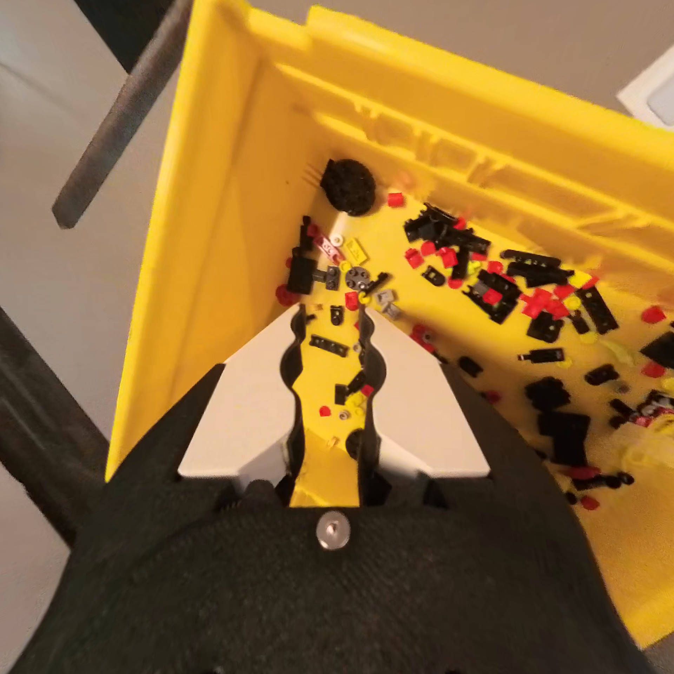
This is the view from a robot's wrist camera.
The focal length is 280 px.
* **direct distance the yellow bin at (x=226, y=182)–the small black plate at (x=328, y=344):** 116 mm
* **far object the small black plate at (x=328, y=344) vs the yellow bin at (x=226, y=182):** the small black plate
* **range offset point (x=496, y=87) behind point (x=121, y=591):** 26 mm
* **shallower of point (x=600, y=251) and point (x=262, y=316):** point (x=600, y=251)
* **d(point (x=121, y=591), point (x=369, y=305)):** 168 mm
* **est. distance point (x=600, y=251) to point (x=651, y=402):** 105 mm
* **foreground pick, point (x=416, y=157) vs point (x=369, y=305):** point (x=416, y=157)
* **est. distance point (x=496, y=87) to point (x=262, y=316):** 169 mm
